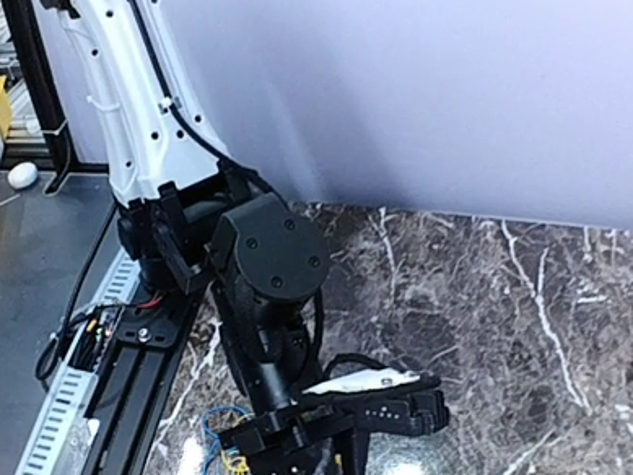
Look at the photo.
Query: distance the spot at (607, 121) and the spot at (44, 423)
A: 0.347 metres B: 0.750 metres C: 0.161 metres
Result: B
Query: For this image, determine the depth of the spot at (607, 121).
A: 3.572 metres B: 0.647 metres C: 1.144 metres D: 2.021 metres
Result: B
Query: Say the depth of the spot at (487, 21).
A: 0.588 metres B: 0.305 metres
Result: A
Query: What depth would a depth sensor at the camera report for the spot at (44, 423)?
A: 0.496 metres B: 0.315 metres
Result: A
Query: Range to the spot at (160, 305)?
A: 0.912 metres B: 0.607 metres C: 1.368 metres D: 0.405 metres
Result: B
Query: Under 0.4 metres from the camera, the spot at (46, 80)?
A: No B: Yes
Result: A
